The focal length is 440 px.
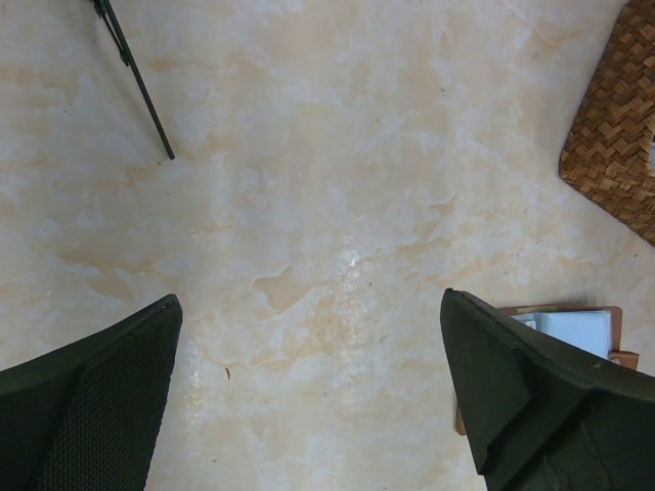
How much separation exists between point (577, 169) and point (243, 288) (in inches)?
11.75

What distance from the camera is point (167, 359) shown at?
0.408 ft

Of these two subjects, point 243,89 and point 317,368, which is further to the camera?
point 317,368

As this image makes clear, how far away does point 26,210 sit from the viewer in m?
0.26

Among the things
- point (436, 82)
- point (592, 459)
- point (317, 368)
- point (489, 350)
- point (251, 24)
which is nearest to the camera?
point (592, 459)

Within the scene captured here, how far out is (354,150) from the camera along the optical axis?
0.33 metres

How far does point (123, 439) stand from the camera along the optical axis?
97 mm

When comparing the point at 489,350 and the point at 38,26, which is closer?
the point at 489,350

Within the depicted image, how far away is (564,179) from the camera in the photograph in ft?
1.32

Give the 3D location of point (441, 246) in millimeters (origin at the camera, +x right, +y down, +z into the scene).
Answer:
(92, 0, 361)

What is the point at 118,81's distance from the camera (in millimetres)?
274

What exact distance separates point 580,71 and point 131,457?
45.8 centimetres

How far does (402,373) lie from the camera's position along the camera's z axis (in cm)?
35.5

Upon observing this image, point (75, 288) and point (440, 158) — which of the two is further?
point (440, 158)

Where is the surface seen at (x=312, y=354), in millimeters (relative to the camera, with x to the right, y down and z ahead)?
(-11, 81, 328)

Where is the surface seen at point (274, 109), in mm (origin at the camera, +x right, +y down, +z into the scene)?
(-37, -95, 309)

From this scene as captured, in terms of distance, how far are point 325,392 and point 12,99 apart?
0.924 ft

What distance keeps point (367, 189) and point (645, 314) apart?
32.9 cm

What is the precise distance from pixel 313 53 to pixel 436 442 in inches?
12.72

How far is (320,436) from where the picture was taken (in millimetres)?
334

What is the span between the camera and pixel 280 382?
1.052ft

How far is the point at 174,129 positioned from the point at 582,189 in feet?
1.14

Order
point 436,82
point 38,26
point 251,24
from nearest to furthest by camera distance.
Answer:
point 38,26, point 251,24, point 436,82
